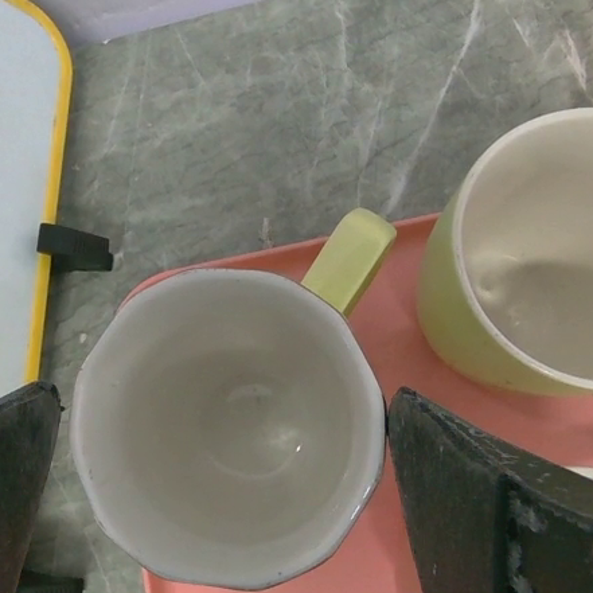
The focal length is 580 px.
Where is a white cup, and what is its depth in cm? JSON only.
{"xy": [226, 406], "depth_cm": 17.9}
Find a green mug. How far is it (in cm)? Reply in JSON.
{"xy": [590, 269], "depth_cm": 21.4}
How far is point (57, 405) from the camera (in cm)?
15.0
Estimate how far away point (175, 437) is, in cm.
17.0
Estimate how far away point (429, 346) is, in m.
0.258
